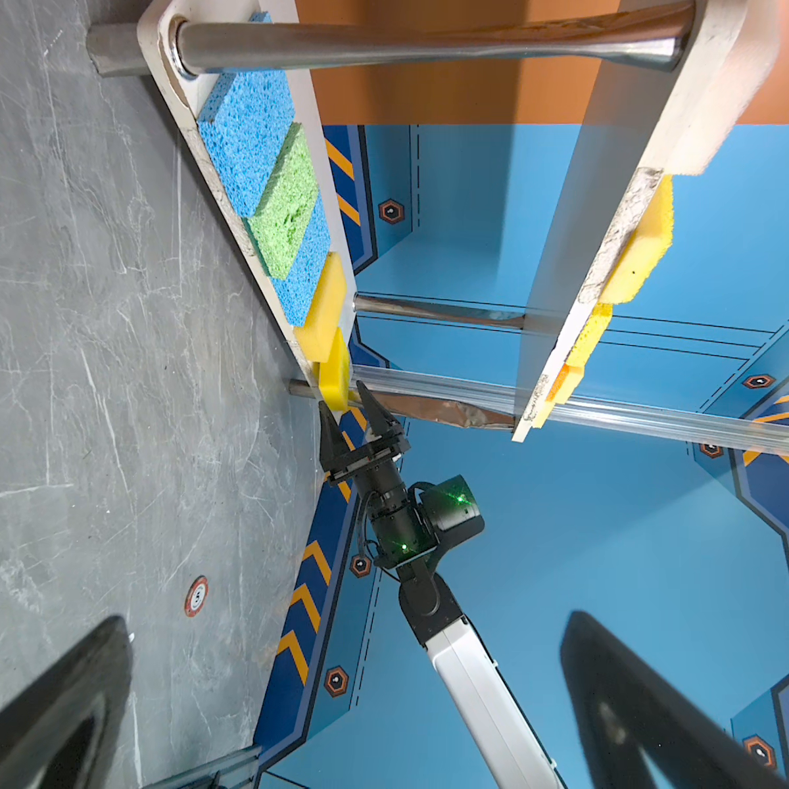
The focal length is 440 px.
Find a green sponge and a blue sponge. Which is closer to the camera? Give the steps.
Green sponge: at (283, 215), depth ≈ 38.7 cm
Blue sponge: at (296, 288), depth ≈ 45.5 cm
Compare the depths: 38.7 < 45.5
Closer: green sponge
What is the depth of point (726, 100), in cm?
21.8
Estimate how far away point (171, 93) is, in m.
0.279
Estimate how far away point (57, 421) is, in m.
0.297
